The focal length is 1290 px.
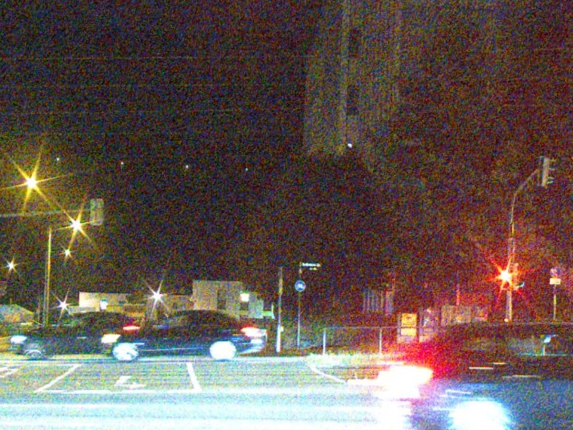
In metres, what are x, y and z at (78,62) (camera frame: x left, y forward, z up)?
(4.48, 28.02, 3.13)

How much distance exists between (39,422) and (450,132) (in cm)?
4856

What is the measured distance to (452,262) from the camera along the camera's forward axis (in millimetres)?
52869

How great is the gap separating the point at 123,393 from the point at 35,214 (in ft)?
98.4

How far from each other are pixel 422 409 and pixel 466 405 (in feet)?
1.69

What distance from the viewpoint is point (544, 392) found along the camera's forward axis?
14515 millimetres

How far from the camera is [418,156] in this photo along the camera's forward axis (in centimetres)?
5419

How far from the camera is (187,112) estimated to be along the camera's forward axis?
2781 centimetres

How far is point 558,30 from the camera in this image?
5832 centimetres

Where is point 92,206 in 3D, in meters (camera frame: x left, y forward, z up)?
(7.92, 52.70, 0.30)

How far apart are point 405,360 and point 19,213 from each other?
39.4 metres

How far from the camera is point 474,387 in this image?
47.8 ft

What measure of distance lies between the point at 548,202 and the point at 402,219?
1290 cm

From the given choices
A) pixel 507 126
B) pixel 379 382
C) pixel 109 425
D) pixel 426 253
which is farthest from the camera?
pixel 507 126

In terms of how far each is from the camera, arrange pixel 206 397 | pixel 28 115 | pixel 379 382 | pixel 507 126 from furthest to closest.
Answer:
1. pixel 507 126
2. pixel 28 115
3. pixel 206 397
4. pixel 379 382

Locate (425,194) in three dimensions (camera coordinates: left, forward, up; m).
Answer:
(-5.55, 52.01, 0.78)

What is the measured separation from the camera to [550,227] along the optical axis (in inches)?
2273

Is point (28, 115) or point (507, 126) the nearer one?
point (28, 115)

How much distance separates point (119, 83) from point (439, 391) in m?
18.1

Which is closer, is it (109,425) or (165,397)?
(109,425)

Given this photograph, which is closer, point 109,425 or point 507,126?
point 109,425

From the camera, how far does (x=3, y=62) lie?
91.9 feet

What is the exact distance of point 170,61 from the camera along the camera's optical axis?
91.5ft
